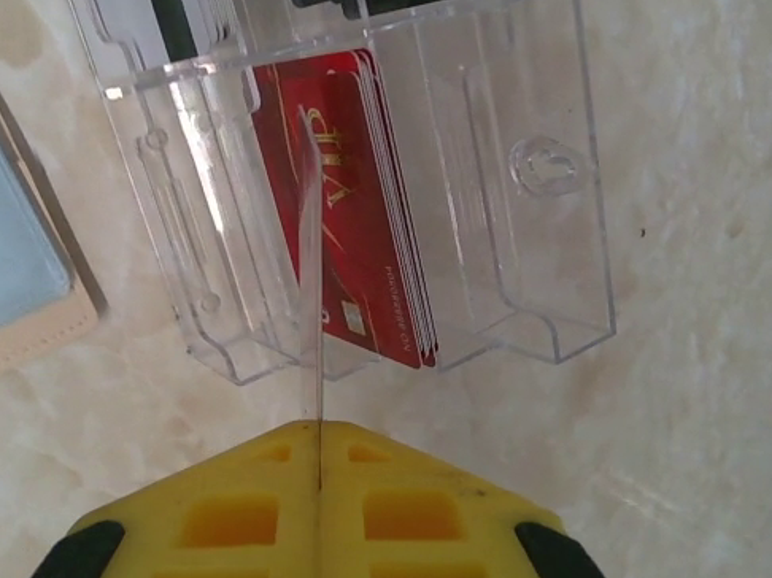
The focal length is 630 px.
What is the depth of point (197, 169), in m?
0.215
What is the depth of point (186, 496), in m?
0.069
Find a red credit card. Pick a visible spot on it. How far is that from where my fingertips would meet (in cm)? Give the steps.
Where the fingertips would meet: pixel (322, 453), depth ≈ 9.3 cm
Red credit card: pixel (366, 294), depth ≈ 18.2 cm
Forward = object depth − fingertip depth = 18.2 − 9.3 = 8.9 cm
Right of the fingertips ≈ 1.3 cm
Down from the fingertips ≈ -1.3 cm
Total distance = √(forward² + right² + down²) = √(8.9² + 1.3² + (-1.3)²) = 9.1 cm
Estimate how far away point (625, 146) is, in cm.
31.5
